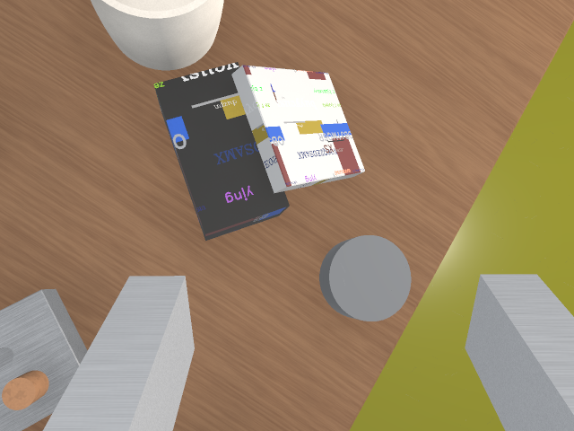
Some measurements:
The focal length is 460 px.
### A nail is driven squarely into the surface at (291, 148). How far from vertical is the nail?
35°

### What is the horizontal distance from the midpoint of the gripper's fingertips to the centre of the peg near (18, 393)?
4.7 inches

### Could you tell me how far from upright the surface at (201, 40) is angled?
4°

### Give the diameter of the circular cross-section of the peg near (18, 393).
0.5 inches

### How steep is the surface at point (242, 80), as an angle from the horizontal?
54°

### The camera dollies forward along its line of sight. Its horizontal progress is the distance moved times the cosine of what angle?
77°

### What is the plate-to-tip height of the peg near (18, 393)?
0.7 inches

